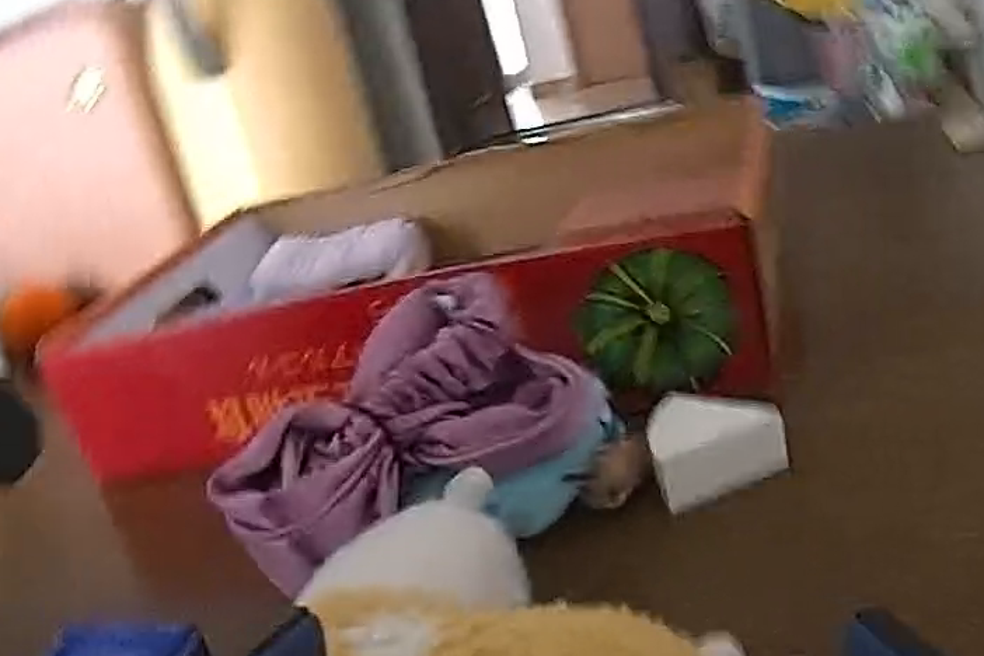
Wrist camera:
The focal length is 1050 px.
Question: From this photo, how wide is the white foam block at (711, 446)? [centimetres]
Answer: About 4.4 cm.

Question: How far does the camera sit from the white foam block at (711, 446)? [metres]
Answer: About 0.325 m.

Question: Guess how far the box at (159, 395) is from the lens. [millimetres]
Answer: About 429 mm.

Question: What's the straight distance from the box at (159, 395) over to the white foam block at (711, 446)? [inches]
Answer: About 9.8 in.

